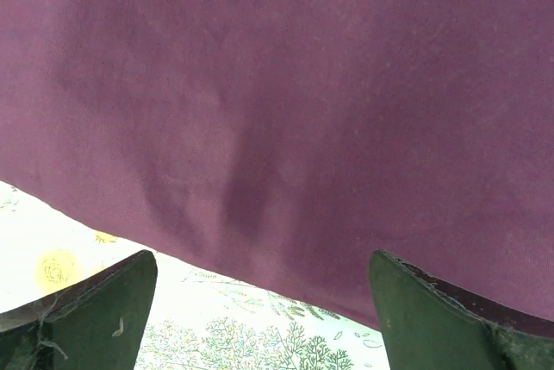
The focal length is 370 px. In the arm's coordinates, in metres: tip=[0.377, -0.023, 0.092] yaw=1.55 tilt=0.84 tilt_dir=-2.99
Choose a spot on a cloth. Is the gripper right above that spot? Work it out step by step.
Cloth: at (277, 137)
Where the gripper would land: (290, 233)
Offset right in the picture ≈ -0.008 m
Offset up in the picture ≈ 0.060 m
Picture right, in the arm's axes = (cos(yaw), sin(yaw)) = (cos(1.55), sin(1.55)) = (0.021, 1.000)
Picture up, in the arm's axes = (-sin(yaw), cos(yaw)) = (-1.000, 0.021)
Move = offset right × picture right + offset up × picture up = -0.008 × (0.021, 1.000) + 0.060 × (-1.000, 0.021) = (-0.060, -0.007) m
New position = tip + move = (0.377, -0.023) + (-0.060, -0.007) = (0.317, -0.030) m
Distance to move = √((-0.060)² + (-0.007)²) = 0.060 m
Lined up (within 0.02 m)? 0.060 ≥ 0.02, so no
